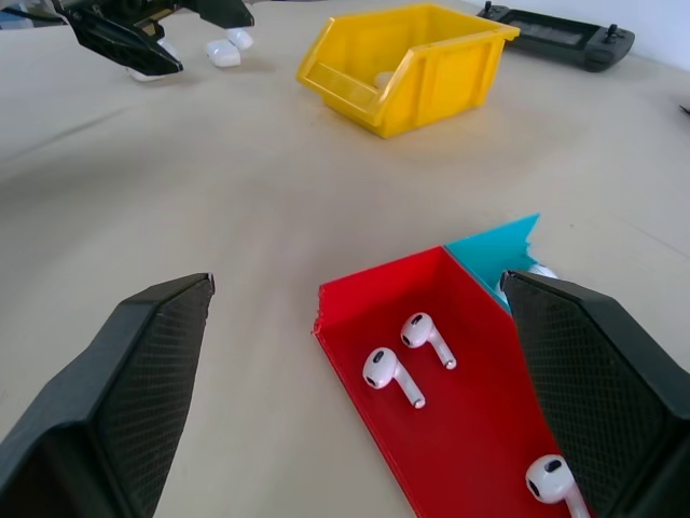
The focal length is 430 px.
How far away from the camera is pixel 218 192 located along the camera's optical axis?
315 millimetres

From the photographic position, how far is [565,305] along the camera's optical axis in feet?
0.251

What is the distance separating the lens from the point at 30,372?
0.662ft

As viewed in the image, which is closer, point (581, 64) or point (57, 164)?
point (57, 164)

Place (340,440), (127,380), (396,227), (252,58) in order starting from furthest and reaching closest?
(252,58) > (396,227) > (340,440) > (127,380)

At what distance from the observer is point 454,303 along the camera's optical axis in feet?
0.731

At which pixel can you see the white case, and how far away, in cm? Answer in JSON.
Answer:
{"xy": [223, 52], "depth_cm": 49.6}

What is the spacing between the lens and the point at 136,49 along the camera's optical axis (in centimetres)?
33.6

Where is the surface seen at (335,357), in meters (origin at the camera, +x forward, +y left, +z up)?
(0.209, 0.001, -0.048)

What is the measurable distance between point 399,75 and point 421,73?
23 mm

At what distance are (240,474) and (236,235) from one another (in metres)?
0.151

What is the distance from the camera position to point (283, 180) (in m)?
0.329

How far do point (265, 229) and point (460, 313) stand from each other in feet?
0.449

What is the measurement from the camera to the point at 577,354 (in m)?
0.072

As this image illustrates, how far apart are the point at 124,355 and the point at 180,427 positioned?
2.5 cm

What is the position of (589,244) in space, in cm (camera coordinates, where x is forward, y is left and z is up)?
(27.5, -16.3, 0.9)

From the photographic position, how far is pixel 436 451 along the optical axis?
0.176 meters

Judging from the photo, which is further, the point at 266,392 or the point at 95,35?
the point at 95,35
